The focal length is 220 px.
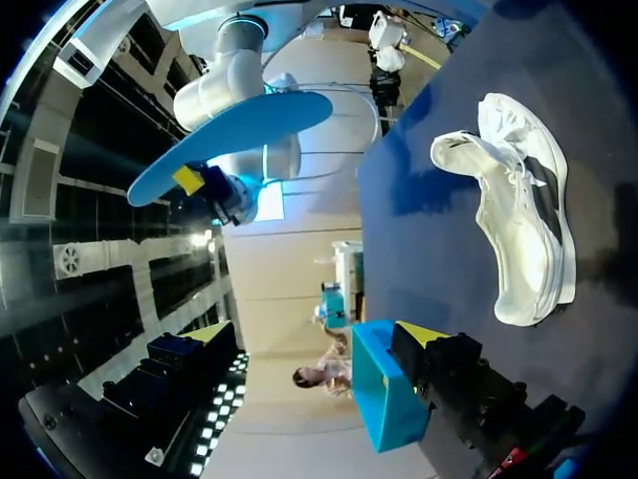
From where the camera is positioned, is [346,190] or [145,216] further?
[145,216]

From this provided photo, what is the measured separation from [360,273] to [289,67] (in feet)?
7.931

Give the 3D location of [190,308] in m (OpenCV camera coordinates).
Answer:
(-3.211, 1.725, 4.673)

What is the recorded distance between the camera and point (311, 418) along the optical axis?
161.3 centimetres

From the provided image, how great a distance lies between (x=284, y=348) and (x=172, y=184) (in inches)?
111.61

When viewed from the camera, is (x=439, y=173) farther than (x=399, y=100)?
No

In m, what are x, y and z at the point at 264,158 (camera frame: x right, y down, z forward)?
(-0.120, -0.179, 0.458)

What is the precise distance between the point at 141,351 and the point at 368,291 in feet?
14.949

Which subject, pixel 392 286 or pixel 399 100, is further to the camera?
pixel 399 100

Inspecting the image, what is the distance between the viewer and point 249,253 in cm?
235.7

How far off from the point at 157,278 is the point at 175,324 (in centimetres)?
118.2

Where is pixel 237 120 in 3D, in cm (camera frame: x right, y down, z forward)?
(-7.5, -11.1, 17.5)

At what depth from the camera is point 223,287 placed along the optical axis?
5.675m

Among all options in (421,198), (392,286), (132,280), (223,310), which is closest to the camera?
(421,198)

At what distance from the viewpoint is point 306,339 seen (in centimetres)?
261.8

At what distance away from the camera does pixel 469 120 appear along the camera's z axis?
284 millimetres

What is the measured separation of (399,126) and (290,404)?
2.572 meters

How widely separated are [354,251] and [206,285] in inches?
192.19

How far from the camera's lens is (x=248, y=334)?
256.1 cm

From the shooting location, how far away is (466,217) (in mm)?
344

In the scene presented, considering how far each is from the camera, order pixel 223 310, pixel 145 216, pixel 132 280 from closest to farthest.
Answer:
pixel 132 280 < pixel 145 216 < pixel 223 310

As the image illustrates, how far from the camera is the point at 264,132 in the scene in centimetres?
20.2

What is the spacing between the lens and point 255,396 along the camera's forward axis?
80.18 inches
